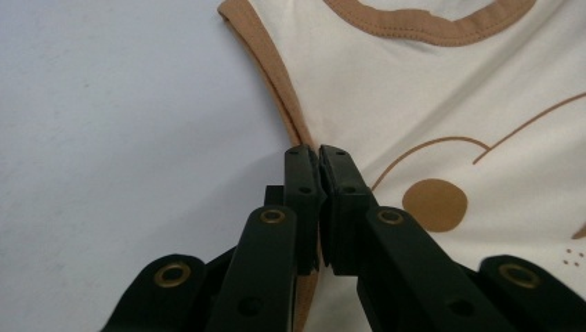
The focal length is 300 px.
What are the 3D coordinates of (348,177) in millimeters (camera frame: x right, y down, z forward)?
(16, 3, 84)

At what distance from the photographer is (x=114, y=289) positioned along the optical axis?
0.10 metres

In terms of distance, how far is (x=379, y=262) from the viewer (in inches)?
2.60

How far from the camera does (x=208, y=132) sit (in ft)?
0.40

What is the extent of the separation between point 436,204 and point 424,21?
0.08 metres

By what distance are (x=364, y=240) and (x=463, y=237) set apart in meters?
0.05

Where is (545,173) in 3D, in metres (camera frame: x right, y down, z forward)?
(0.090, 0.003, 0.107)

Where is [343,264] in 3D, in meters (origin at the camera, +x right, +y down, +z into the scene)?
(0.014, 0.027, 0.082)

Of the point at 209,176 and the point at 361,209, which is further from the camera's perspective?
the point at 209,176

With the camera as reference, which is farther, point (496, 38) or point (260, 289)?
point (496, 38)

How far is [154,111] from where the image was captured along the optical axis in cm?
12.4

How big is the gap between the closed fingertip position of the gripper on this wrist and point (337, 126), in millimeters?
19

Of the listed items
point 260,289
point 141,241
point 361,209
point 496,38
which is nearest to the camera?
point 260,289

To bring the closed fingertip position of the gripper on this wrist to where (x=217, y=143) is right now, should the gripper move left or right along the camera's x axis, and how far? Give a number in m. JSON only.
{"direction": "left", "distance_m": 0.040}

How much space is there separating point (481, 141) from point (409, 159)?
30mm

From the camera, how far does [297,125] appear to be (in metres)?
0.10

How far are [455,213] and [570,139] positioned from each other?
5.4cm

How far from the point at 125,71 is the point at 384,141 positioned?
11.4 cm

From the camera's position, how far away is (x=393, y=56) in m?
0.12

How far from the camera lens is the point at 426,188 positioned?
107mm

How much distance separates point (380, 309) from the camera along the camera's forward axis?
0.07 meters

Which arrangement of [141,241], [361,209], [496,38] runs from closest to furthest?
1. [361,209]
2. [141,241]
3. [496,38]

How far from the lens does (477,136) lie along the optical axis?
0.11 m

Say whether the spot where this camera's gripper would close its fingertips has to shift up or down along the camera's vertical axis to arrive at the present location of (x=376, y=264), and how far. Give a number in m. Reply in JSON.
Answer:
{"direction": "down", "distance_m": 0.020}

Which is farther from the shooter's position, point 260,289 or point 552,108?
point 552,108

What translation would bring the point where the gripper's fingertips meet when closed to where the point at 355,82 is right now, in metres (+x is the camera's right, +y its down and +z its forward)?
(0.015, -0.035, 0.008)

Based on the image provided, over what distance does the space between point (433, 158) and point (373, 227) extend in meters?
0.06
